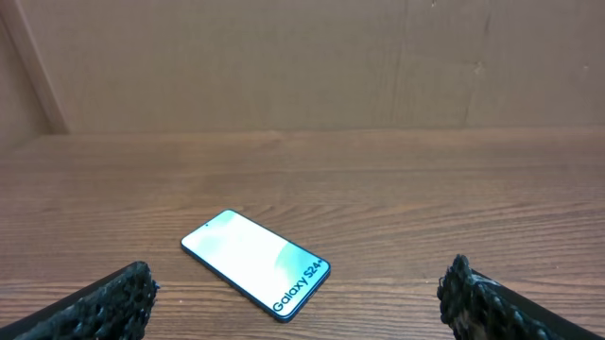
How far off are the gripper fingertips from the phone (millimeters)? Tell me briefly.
It measures 216 mm.
